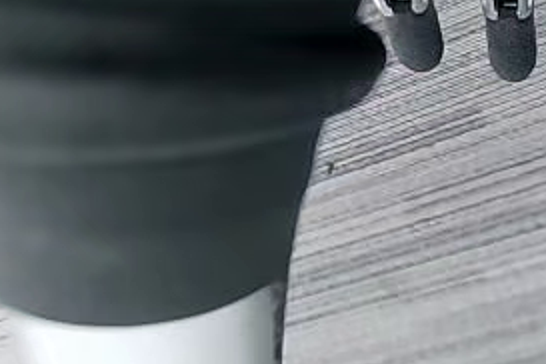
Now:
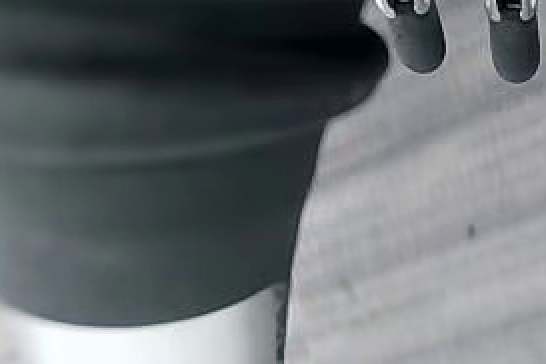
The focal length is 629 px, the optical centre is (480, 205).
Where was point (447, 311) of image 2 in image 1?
[307, 247]
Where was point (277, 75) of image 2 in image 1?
on the gripper
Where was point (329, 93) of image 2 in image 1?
on the gripper
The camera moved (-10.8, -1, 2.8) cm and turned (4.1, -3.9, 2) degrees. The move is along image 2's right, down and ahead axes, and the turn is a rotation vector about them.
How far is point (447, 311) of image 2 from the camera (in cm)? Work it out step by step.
Same point in image 1: (307, 247)
Lens distortion: small
With the camera's turn undone = (307, 247) rotated by (-4.1, 3.9, -2) degrees = (353, 297)
Disparity in x = 353 - 447 = -94 px
Pixels from centre = 353 - 480 = -127 px
Depth = (focal length · move right - pixels from centre · move ahead) / disparity = (629 · (-10.8) - (-127) · 2.8) / (-94) = (-6793.2 - (-355.6)) / (-94) = -6437.6 / (-94) = 68.5 cm
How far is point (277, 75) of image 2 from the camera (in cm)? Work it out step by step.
Same point in image 1: it moves with the camera, so can't triangulate
Depth by eye ≈ 6.5 cm
